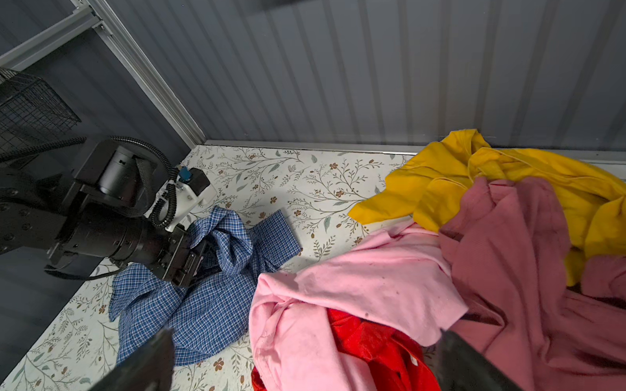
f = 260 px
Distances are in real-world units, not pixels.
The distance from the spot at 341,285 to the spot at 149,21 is 0.672 m.
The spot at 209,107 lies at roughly 0.736 m from the camera.
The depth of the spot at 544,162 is 0.355 m.
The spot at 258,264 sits 0.459 m from the camera.
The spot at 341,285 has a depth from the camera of 0.319 m.
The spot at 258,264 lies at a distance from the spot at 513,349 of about 0.350 m.
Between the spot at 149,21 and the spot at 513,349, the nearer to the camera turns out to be the spot at 513,349.
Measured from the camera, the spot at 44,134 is 0.540 m away.
